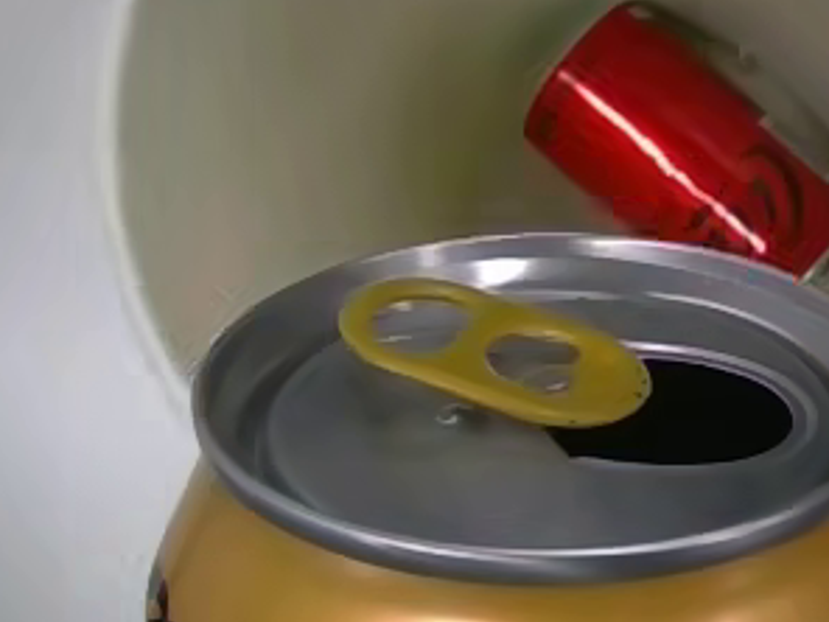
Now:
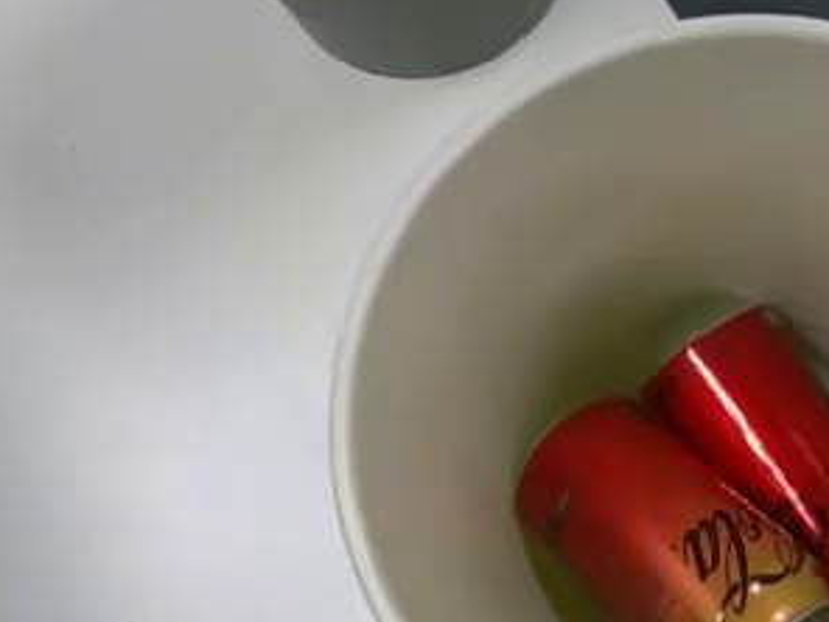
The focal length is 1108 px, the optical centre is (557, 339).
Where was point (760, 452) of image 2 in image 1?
[663, 164]
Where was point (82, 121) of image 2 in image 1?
out of view
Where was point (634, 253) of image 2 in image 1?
out of view
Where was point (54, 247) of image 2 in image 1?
out of view
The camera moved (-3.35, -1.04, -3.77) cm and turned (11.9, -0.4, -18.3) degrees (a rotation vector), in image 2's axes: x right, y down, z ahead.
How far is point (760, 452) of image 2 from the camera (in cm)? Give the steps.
In image 1: (663, 164)
Lens distortion: small
Without the rotation = (663, 164) rotated by (-11.9, 0.4, 18.3) degrees = (683, 435)
Parallax in x = 683 - 760 = -77 px
Pixels from centre = 683 - 557 = 126 px
Depth = (focal length × move right - pixels from centre × move ahead) / parallax = (1108 × (-3.35) - 126 × (-3.77)) / (-77) = (-3711.8 - (-475.02)) / (-77) = -3236.78 / (-77) = 42.0 cm
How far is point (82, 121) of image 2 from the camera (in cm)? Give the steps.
In image 1: out of view, so can't triangulate
Depth by eye ≈ 59.4 cm
